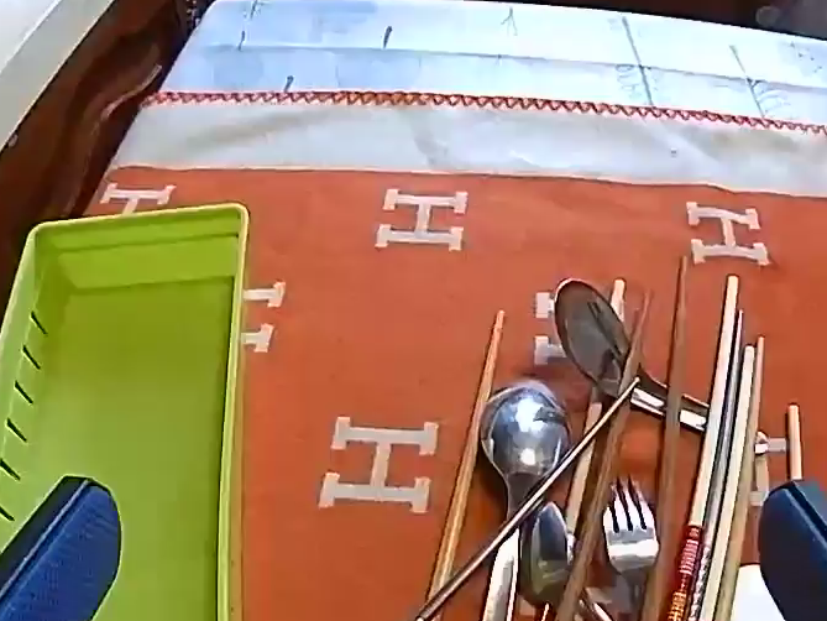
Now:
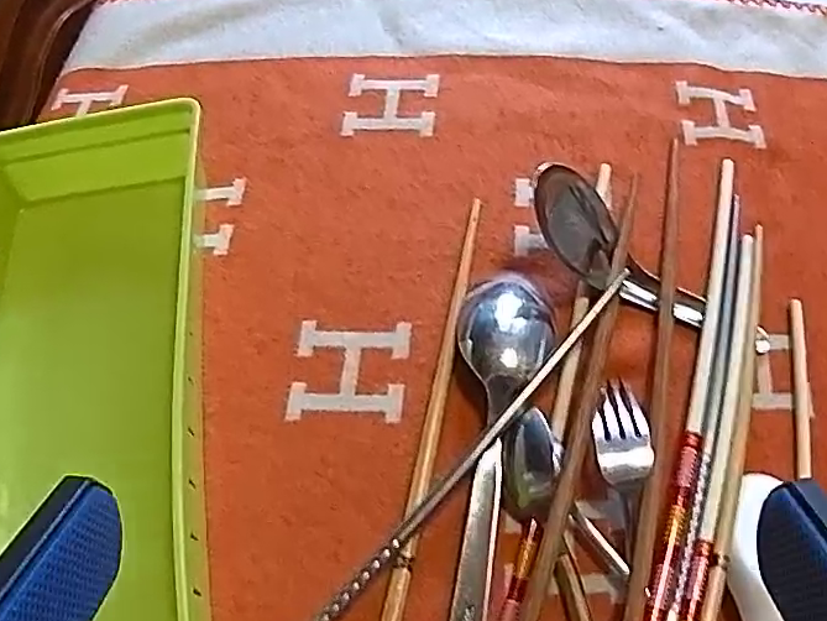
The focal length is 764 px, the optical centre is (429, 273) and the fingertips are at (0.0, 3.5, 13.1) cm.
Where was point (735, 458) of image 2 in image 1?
[733, 549]
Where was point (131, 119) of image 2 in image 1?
[180, 220]
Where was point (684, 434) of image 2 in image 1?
[687, 528]
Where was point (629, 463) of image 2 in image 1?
[636, 553]
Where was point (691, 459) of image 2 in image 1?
[693, 550]
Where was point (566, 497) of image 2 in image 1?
[578, 583]
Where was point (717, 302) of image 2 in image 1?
[720, 407]
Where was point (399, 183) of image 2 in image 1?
[430, 293]
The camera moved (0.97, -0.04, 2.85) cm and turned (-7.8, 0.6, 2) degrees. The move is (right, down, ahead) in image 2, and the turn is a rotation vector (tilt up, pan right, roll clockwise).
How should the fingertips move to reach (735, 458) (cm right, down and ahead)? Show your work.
Match in image 1: (733, 549)
Lens distortion: too large to triangulate
Estimated depth ~ 27.0 cm
Right of the camera ~ 11.7 cm
Down from the camera ~ 7.1 cm
Offset = (right, down, depth) - fingertips = (11.7, 7.1, 27.0) - (0.0, 3.5, 13.1) = (11.7, 3.6, 13.9) cm
Would the fingertips close on that exact spot? no
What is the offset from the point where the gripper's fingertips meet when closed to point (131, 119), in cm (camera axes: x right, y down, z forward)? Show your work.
Match in image 1: (180, 220)
Lens distortion: too large to triangulate
Estimated depth ~ 32.7 cm
Right of the camera ~ -13.7 cm
Down from the camera ~ -7.1 cm
Offset = (right, down, depth) - fingertips = (-13.7, -7.1, 32.7) - (0.0, 3.5, 13.1) = (-13.7, -10.6, 19.6) cm
Would the fingertips close on that exact spot? no
